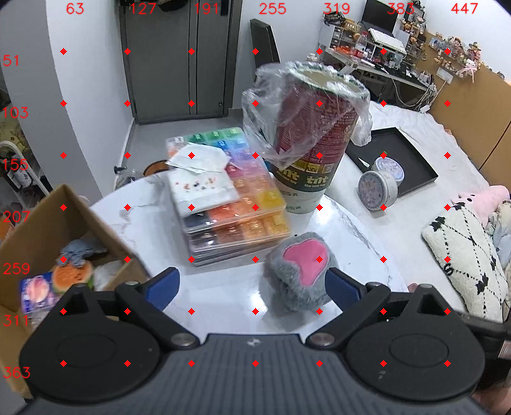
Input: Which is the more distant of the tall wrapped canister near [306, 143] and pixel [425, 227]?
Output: Pixel [425, 227]
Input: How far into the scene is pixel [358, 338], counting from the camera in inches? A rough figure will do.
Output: Roughly 2 inches
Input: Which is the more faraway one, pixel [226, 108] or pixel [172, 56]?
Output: Pixel [226, 108]
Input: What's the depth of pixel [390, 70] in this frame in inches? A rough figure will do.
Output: Roughly 50 inches
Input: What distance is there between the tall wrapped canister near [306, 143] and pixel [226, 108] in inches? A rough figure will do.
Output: Roughly 67 inches
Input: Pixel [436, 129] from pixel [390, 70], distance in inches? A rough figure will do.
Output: Roughly 22 inches
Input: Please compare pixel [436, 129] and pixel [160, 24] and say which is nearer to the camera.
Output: Pixel [160, 24]
